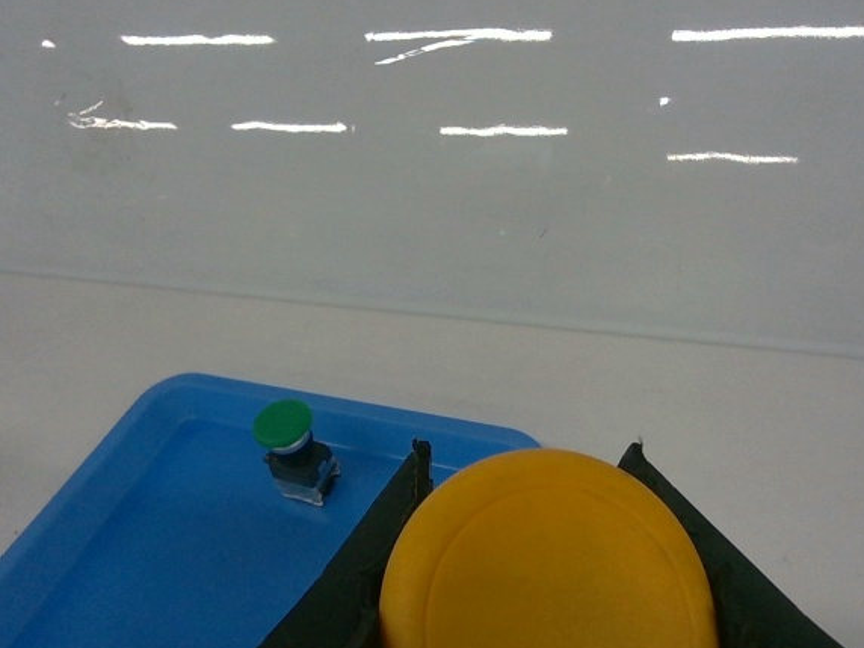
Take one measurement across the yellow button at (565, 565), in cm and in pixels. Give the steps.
True size ≈ 3.7 cm
Edge pixels: (388, 565), (701, 565)
Apparent size = 701 − 388 = 313 px
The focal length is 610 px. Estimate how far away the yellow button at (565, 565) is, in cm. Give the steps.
Depth = focal length × true size ÷ apparent size = 610 × 3.7 ÷ 313 = 7.2 cm
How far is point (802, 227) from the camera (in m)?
0.473
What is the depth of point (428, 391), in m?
0.496
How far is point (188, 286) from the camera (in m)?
0.638
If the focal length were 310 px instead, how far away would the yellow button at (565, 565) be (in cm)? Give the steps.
Depth = focal length × true size ÷ apparent size = 310 × 3.7 ÷ 313 = 3.7 cm
